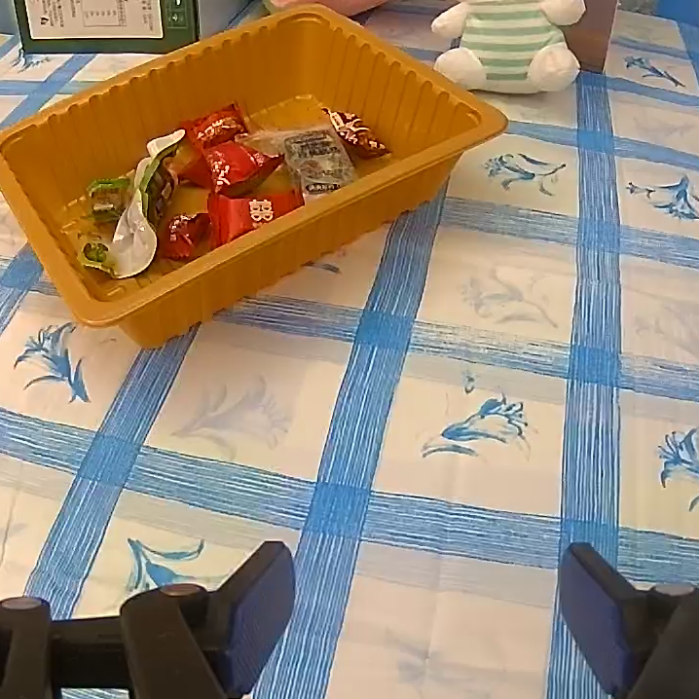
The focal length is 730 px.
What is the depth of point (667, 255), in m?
0.454
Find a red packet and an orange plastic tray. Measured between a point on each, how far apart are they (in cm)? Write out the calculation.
Red packet: at (221, 205), depth: about 40.7 cm
Orange plastic tray: at (297, 56), depth: about 50.9 cm
Difference across the image: about 14.5 cm
Depth difference = 50.9 - 40.7 = 10.2 cm
Straight-line distance = sqrt(difference across the image^2 + depth difference^2) = sqrt(14.5^2 + 10.2^2) = 17.7 cm
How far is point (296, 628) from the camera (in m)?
0.292
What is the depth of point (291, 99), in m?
0.526
